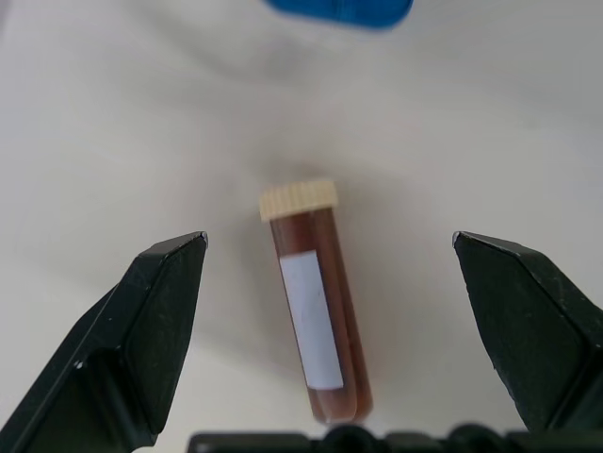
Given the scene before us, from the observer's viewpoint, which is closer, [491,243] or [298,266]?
[491,243]

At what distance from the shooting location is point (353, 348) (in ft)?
0.487

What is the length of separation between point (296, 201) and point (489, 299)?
0.254ft

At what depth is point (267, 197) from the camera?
0.149 m

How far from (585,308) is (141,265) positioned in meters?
0.083

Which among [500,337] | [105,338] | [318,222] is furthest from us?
[318,222]

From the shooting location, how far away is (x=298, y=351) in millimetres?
164

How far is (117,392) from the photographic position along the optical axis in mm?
61

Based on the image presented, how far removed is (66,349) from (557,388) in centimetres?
8.5

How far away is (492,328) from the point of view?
0.085m

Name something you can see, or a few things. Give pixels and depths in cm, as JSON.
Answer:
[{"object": "dark red-brown tube", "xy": [313, 312], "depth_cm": 14.6}]

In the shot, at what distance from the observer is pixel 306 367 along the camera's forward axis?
0.490ft

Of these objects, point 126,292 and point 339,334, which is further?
point 339,334

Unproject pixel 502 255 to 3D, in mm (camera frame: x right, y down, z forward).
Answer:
(44, 6, 80)

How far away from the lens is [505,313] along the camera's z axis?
80mm

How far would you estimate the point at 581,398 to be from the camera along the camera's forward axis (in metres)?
0.062

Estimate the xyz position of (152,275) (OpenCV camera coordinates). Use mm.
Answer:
(-29, 9, 71)

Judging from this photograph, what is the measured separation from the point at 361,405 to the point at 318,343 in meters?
0.031
